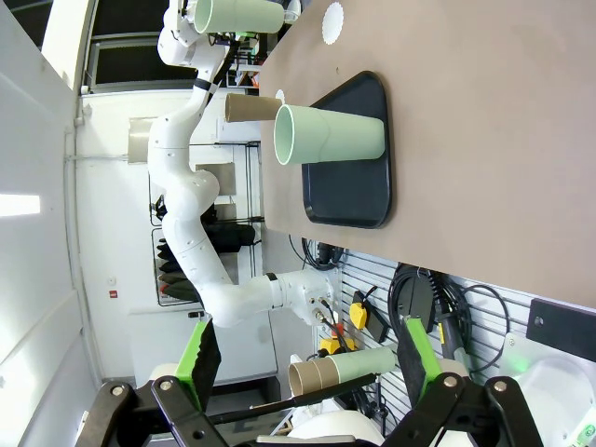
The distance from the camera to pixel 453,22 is 32.9 centimeters.
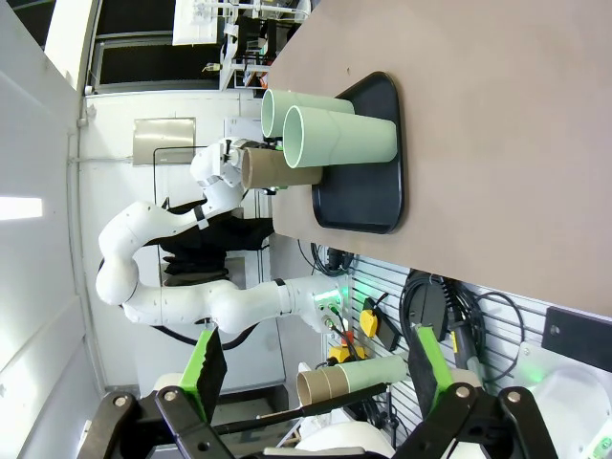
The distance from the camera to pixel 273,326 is 460.8 centimeters.
